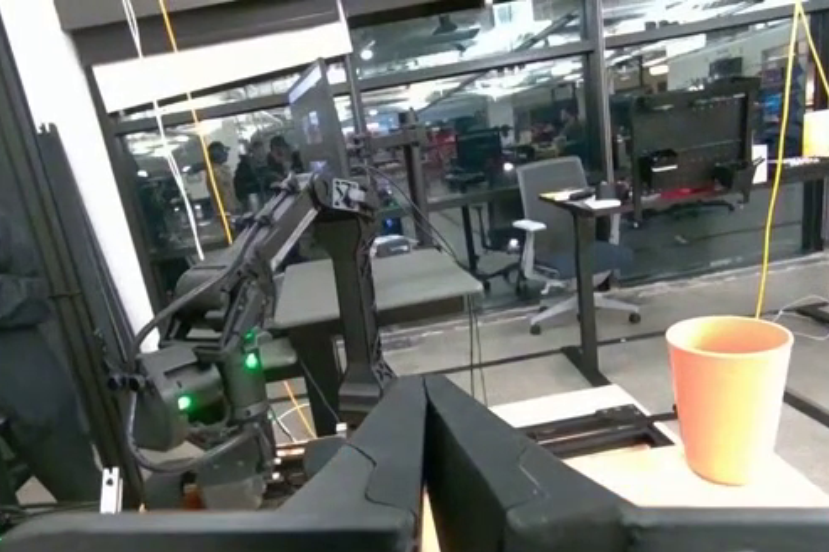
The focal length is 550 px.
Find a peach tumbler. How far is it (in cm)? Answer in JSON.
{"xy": [737, 396], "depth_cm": 42.1}
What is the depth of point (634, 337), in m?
3.17
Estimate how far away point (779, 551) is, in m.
0.04
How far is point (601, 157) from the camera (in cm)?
360.3
